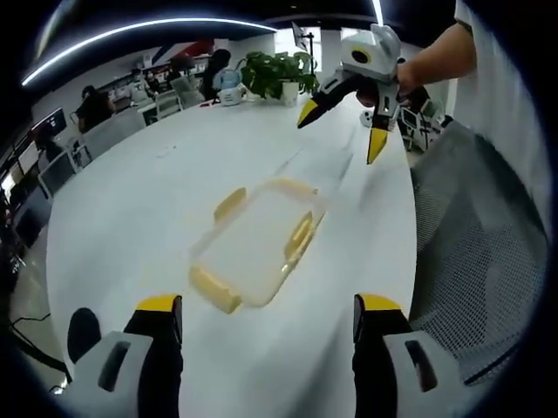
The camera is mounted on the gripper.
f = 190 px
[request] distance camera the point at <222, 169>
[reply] 33.9cm
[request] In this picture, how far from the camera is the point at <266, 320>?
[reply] 14.9cm
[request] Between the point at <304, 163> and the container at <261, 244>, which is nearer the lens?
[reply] The container at <261, 244>
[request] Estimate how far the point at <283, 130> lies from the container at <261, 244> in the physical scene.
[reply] 38.5cm
